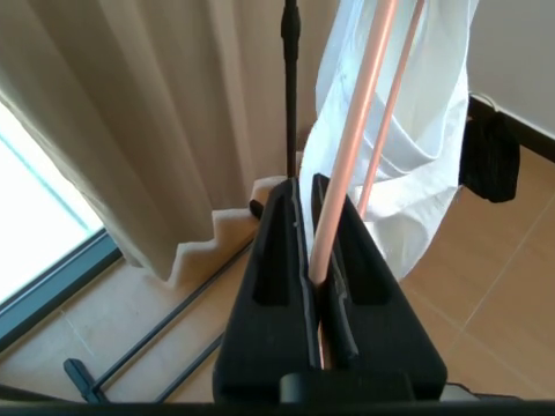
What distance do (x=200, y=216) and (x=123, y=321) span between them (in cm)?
40.8

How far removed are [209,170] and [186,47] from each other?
15.80 inches

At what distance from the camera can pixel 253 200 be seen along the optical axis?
1.356m

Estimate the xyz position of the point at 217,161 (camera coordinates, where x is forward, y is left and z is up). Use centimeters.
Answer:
(107.5, 16.9, 13.3)

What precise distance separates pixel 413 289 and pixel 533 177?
654 millimetres

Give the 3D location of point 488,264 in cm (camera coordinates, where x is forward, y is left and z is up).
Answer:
(120.2, -67.9, -18.1)

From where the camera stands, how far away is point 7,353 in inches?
44.72

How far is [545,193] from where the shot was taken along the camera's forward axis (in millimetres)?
1318

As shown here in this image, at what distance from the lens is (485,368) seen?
1.045m

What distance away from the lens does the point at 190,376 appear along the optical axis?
1.068 meters

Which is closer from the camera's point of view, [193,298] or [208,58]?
[208,58]

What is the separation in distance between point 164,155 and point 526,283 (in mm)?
1136

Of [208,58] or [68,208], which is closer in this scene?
[208,58]

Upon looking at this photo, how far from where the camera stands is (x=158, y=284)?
123.3 cm

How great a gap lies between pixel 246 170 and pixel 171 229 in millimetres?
295

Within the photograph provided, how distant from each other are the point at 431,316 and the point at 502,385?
246mm

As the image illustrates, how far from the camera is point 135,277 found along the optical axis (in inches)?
49.29

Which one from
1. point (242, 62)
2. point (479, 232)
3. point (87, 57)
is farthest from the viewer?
point (479, 232)

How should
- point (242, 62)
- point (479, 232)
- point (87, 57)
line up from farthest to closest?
1. point (479, 232)
2. point (242, 62)
3. point (87, 57)

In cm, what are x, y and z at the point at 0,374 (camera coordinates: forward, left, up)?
(110.1, 81.9, -49.5)

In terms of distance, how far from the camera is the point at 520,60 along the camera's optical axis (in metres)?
1.245

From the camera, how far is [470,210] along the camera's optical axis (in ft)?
4.298
